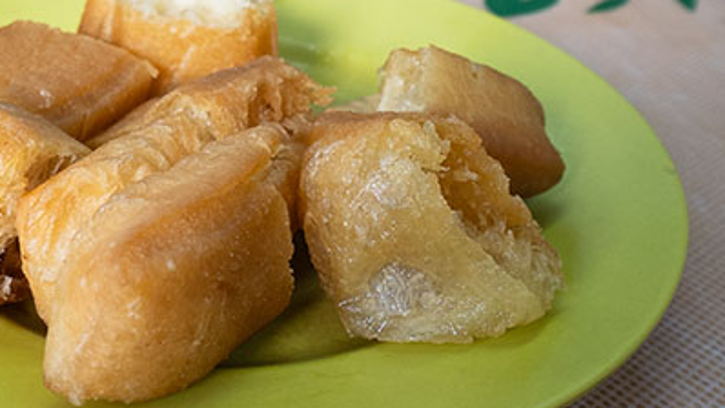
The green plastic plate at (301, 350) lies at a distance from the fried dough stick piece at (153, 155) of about 4.7cm.
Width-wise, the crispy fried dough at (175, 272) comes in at 3.5cm.
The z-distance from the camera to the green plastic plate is 26.9cm.
